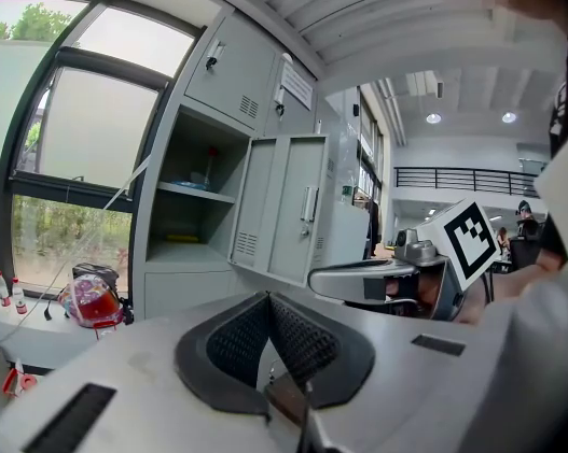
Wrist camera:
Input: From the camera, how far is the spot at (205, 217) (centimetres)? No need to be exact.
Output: 70cm.
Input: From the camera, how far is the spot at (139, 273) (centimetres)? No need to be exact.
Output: 31cm.
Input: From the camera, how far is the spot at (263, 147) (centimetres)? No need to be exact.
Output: 48cm.
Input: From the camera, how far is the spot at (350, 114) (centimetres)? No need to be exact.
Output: 210cm.
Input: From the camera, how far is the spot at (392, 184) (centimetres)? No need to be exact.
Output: 533cm.
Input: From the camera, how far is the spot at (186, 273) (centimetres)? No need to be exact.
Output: 40cm.
